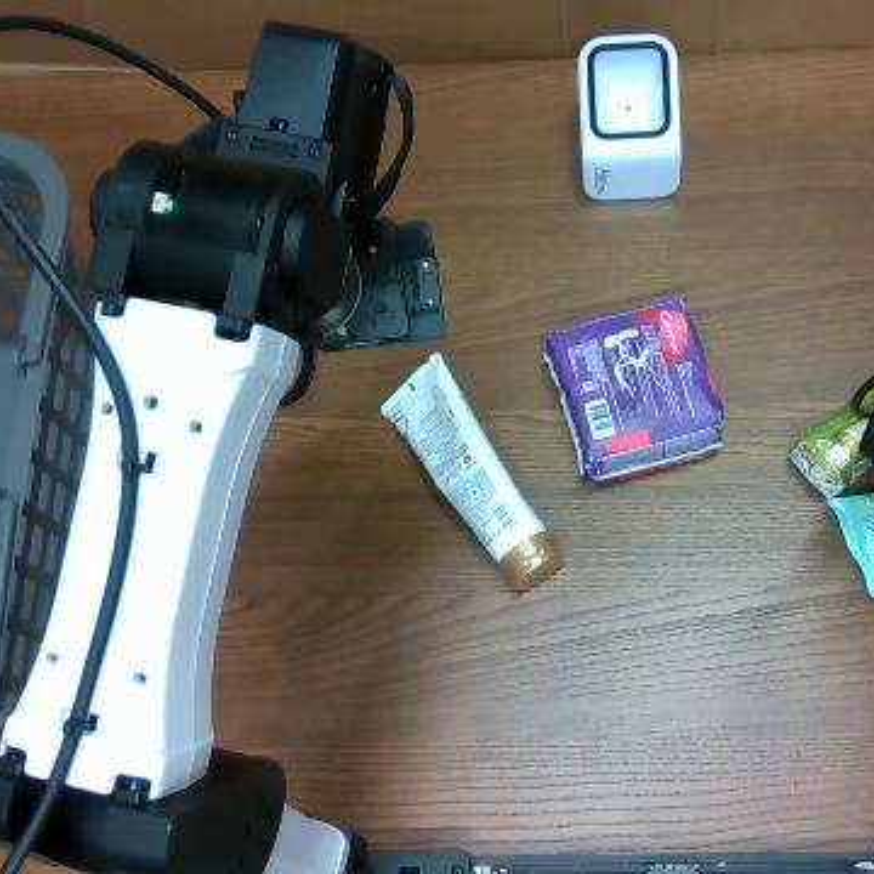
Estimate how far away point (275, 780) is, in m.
0.483
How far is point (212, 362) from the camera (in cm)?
40.1
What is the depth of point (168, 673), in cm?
40.2
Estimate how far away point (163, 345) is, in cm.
40.3
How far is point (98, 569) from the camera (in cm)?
39.9
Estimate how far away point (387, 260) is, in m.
0.593
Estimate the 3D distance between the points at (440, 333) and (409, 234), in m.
0.059
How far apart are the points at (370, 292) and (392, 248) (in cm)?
2.6
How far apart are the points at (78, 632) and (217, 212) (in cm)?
16.0
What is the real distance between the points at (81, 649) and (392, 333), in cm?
24.9
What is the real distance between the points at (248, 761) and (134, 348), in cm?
19.0
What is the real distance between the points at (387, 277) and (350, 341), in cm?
3.9
